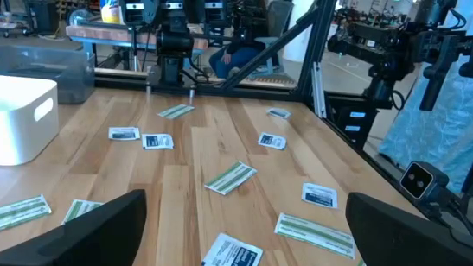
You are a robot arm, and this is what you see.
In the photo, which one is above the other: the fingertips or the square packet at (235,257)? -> the fingertips
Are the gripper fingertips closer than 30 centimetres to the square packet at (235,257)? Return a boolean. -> true
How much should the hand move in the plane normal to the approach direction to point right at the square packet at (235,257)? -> left by 0.2 centimetres, then down by 13.8 centimetres
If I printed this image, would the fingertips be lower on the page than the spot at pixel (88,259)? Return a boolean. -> false
